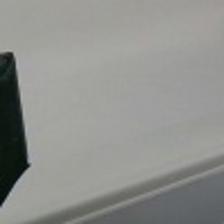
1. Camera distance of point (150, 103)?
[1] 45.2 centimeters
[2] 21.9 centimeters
2
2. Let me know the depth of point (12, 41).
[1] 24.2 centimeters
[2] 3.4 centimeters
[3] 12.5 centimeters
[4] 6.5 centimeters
1
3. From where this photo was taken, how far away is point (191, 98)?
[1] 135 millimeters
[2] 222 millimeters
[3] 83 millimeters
2
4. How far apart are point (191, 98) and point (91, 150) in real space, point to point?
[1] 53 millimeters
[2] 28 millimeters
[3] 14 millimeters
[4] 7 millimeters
1
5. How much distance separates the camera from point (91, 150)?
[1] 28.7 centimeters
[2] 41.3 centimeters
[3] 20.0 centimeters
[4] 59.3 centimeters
3
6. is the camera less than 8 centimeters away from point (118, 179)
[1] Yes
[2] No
2
